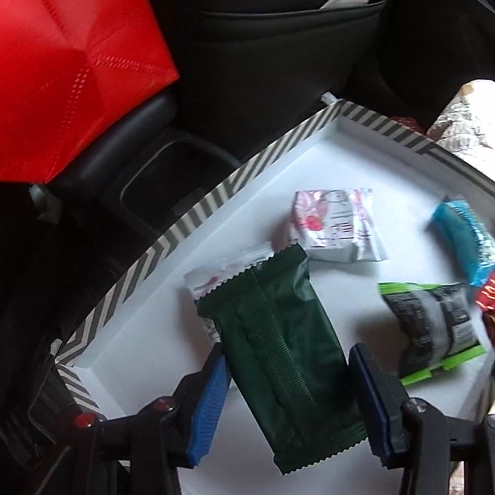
1. If the arm carries something sideways from the dark green snack packet seen at (280, 351) to the blue packet seen at (470, 244), which direction does it move across the picture, right or left?
Right.
2. If the pink-and-white packet seen at (336, 226) got shoved away from the blue packet seen at (470, 244), would it move to the right from the camera's view?
No.
3. Would it be a mistake to describe the black-and-green packet seen at (433, 323) as being to the right of the pink-and-white packet seen at (336, 226) in this photo?
No.
4. With a depth crop keeping only points closer than some threshold, which of the pink-and-white packet seen at (336, 226) or the dark green snack packet seen at (280, 351) could be kept while the other is removed?
The dark green snack packet.
5. Zoomed in at the bottom of this image and scrolling up, which of the blue packet seen at (470, 244) or the black-and-green packet seen at (433, 323) comes into view first?
The black-and-green packet.
